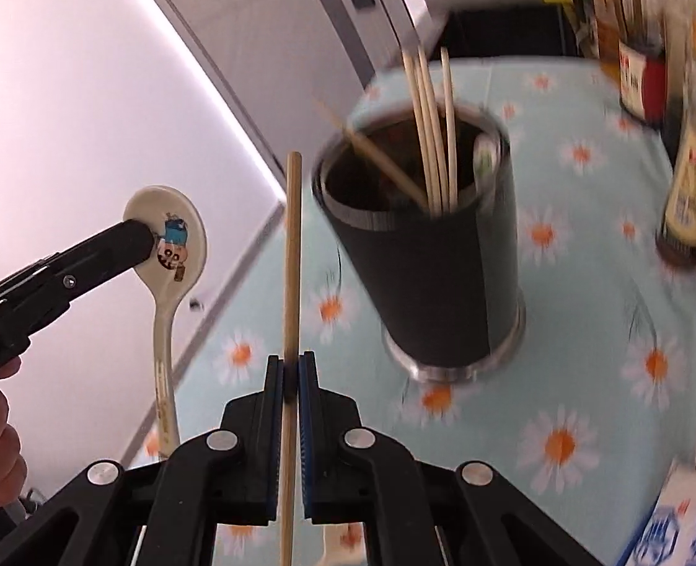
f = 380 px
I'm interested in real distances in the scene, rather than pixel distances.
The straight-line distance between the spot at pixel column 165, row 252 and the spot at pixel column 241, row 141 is 174.3cm.
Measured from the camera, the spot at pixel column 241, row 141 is 169.3cm away.
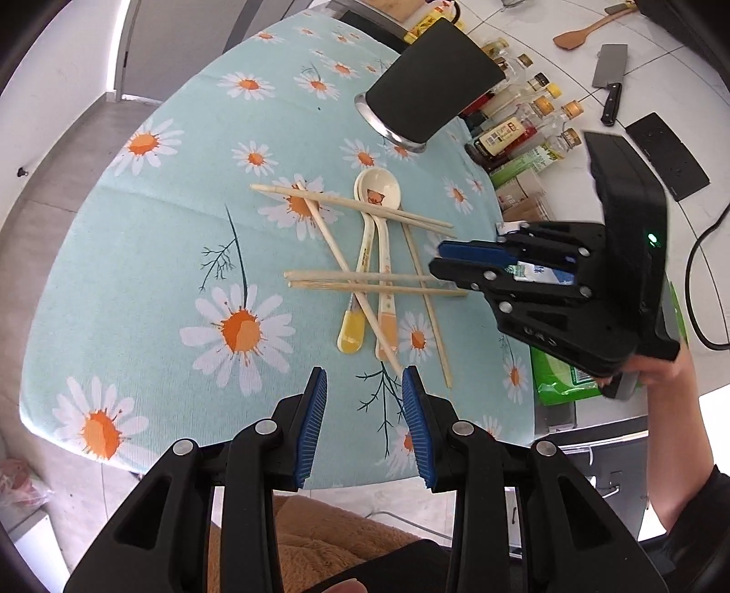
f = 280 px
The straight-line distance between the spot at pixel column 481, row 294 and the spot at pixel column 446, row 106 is 22.5cm.
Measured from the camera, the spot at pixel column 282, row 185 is 18.7cm away.
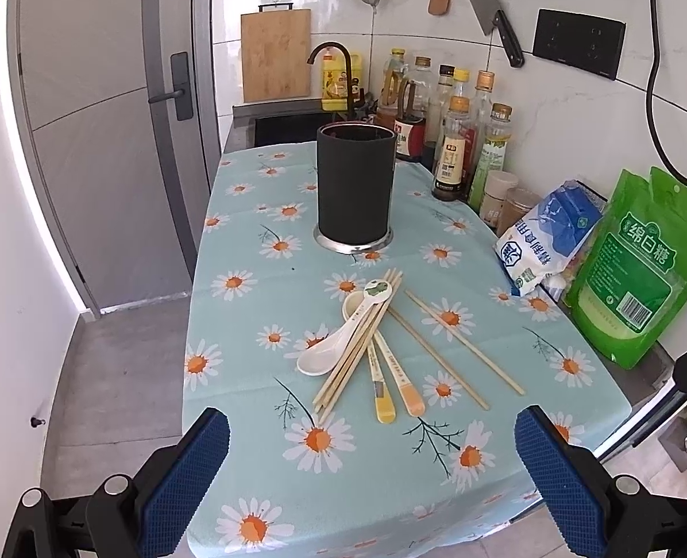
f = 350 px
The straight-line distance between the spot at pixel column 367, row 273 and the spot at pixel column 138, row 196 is 134.3cm.
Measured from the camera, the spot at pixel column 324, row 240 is 51.9cm away.
